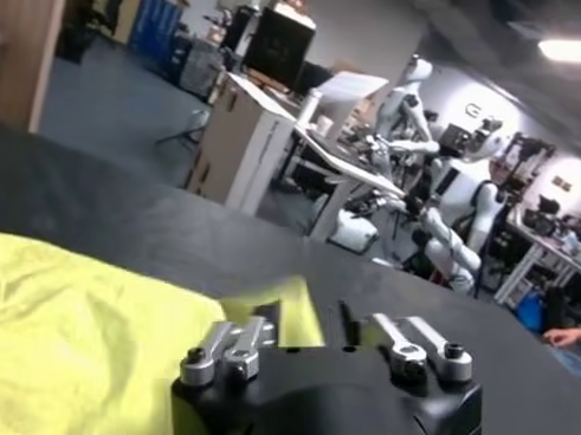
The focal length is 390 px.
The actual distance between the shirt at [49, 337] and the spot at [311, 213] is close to 319.8 cm.
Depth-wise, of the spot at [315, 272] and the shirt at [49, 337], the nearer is the shirt at [49, 337].
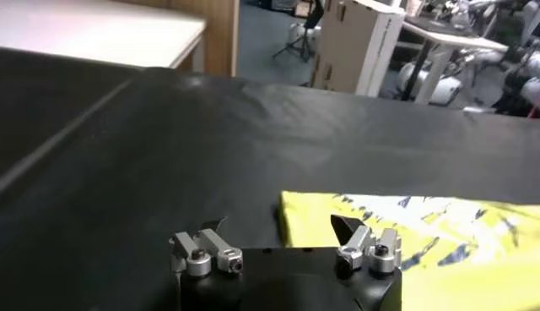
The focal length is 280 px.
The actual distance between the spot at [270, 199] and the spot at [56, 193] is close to 21.0 cm.
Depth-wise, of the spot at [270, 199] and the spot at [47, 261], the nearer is the spot at [47, 261].
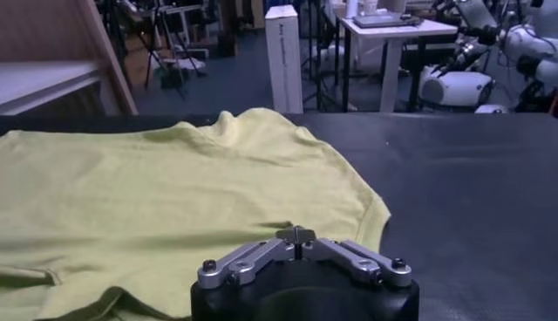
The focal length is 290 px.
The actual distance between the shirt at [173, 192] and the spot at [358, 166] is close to 21.2 cm.
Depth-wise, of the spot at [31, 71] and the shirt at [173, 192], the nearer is the shirt at [173, 192].
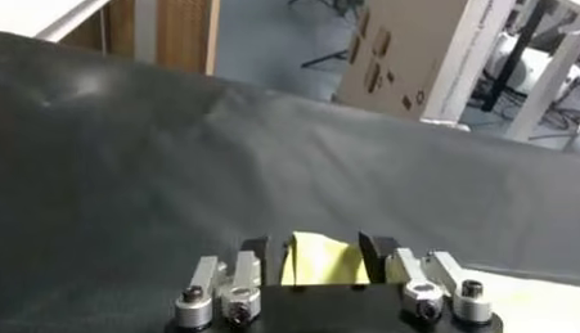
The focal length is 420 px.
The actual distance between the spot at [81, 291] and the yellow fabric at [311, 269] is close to 11.8 cm.
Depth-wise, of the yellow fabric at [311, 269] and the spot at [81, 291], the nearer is the spot at [81, 291].
